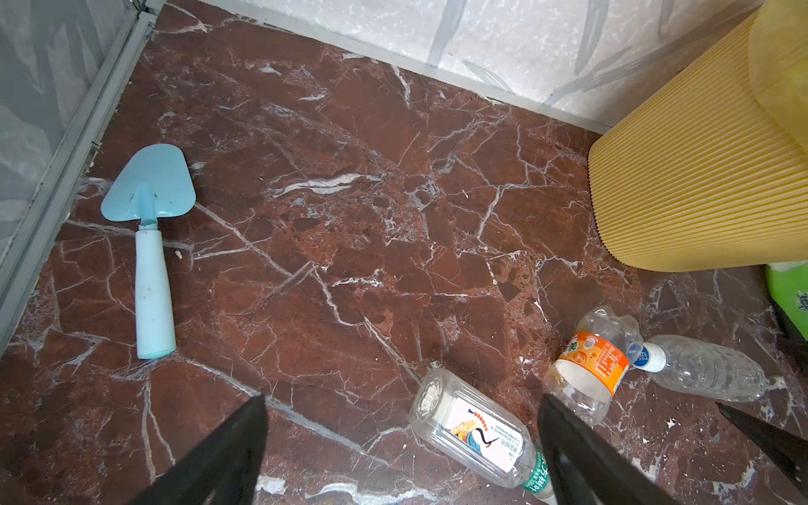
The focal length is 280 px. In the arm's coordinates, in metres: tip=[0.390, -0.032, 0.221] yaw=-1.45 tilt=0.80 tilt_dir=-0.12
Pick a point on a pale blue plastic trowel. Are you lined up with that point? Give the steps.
Pale blue plastic trowel: at (150, 193)
Going straight down, the gripper lands at: (350, 369)
Offset right in the image ~ -0.190 m
Offset up in the image ~ 0.145 m
Image right, in the arm's axes = (cos(yaw), sin(yaw)) = (cos(-1.45), sin(-1.45)) = (0.121, -0.993)
Image up, in the arm's axes = (-sin(yaw), cos(yaw)) = (0.993, 0.121)
Move = offset right * image right + offset up * image up = -0.190 * (0.121, -0.993) + 0.145 * (0.993, 0.121) = (0.121, 0.206) m
New position = tip + move = (0.390, -0.032) + (0.121, 0.206) = (0.511, 0.174) m
Length of the move = sqrt(0.121**2 + 0.206**2) = 0.239 m
Lined up (within 0.02 m)? 0.239 >= 0.02, so no
